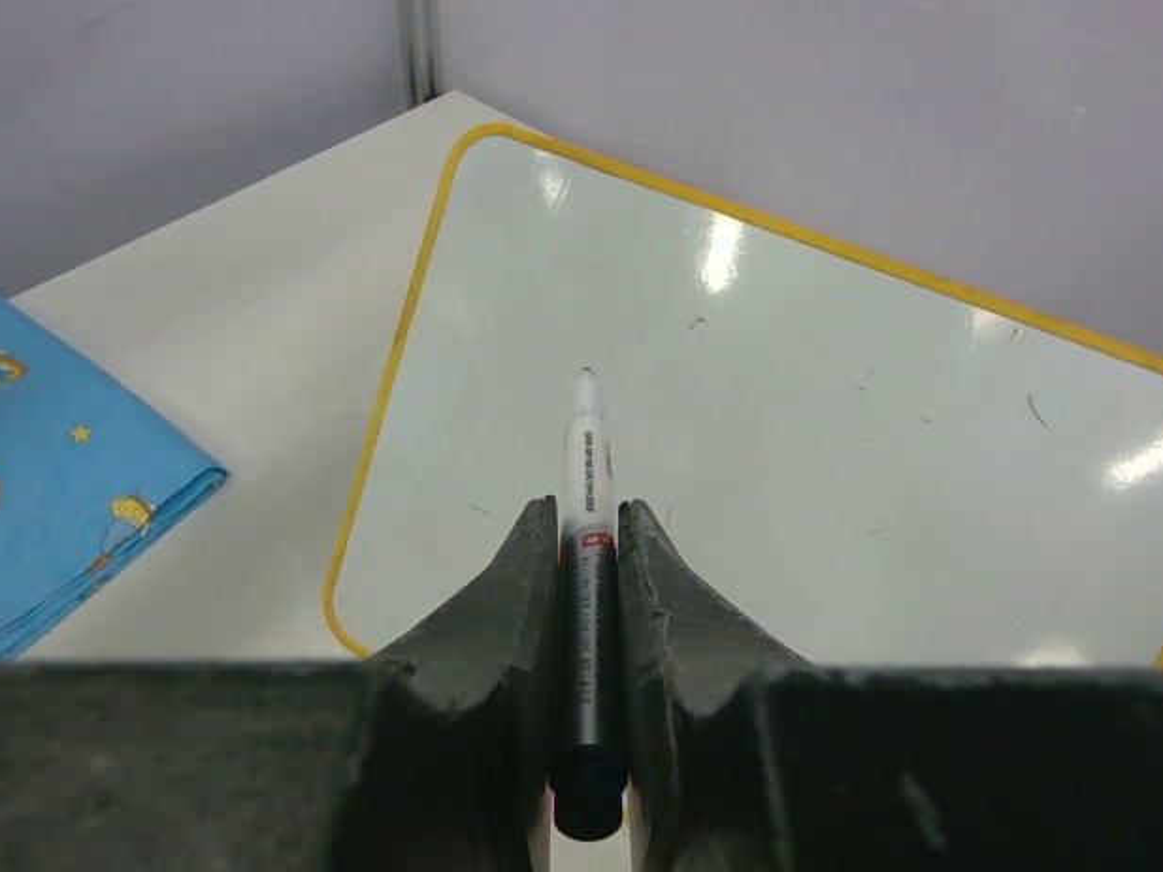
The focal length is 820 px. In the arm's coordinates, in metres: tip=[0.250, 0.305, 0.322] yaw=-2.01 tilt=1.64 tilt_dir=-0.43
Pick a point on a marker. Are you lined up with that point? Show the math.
Marker: pixel (589, 767)
Where the gripper would land, going straight down: (590, 514)
Offset right in the picture ≈ -0.001 m
Offset up in the picture ≈ -0.055 m
Picture right, in the arm's axes = (cos(yaw), sin(yaw)) = (cos(-2.01), sin(-2.01)) = (-0.425, -0.905)
Picture up, in the arm's axes = (-sin(yaw), cos(yaw)) = (0.905, -0.425)
Move = offset right * picture right + offset up * picture up = -0.001 * (-0.425, -0.905) + (-0.055) * (0.905, -0.425) = (-0.049, 0.024) m
New position = tip + move = (0.250, 0.305) + (-0.049, 0.024) = (0.201, 0.329) m
Distance to move = sqrt((-0.049)^2 + 0.024^2) = 0.055 m
Lined up (within 0.02 m)? 0.055 >= 0.02, so no
